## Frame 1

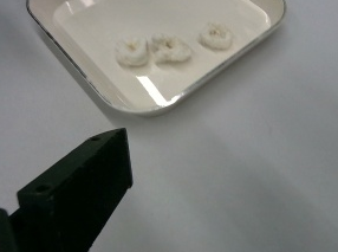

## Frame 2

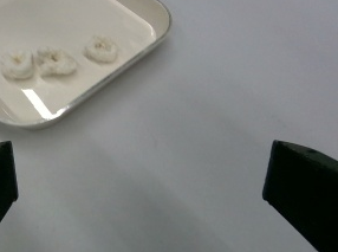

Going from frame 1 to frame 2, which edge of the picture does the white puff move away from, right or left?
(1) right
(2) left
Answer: (1)
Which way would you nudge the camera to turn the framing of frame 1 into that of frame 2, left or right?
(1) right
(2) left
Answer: (1)
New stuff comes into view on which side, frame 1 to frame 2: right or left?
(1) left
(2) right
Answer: (2)
